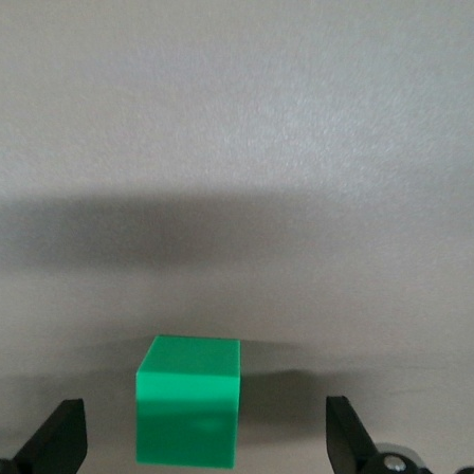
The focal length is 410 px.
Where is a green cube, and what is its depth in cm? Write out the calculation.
Position in the image: (186, 375)
Edge pixels: (183, 464), (190, 337)
Span in the image = √((190 - 183)² + (464 - 337)²) = 127 px
Physical span ≈ 4.4 cm
Depth = focal length × physical span / span in the image = 410 × 4.4 / 127 = 14.2 cm
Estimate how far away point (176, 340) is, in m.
0.160
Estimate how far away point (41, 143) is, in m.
0.151
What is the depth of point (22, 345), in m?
0.166
